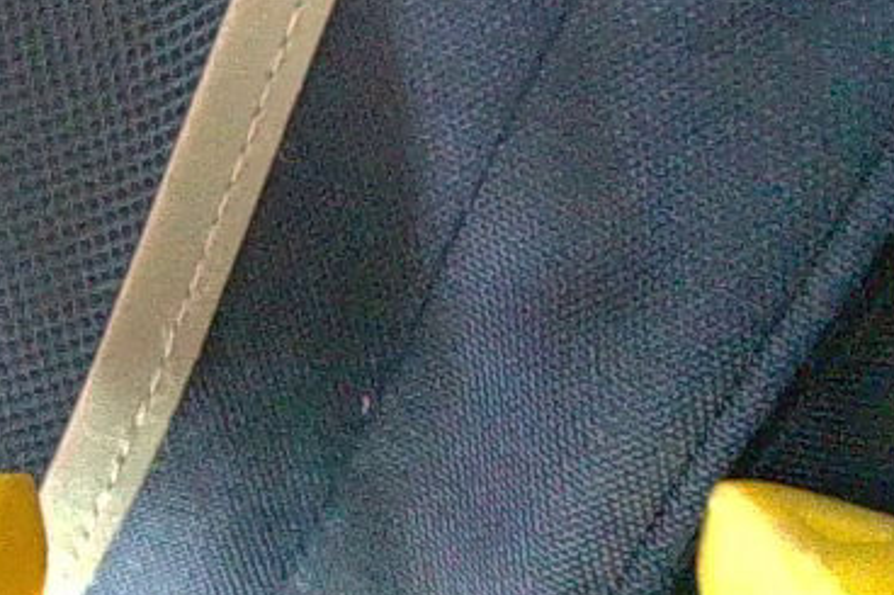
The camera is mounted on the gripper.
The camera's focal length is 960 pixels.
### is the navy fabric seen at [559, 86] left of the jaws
Nope

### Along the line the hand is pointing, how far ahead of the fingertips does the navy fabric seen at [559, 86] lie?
0.7 inches

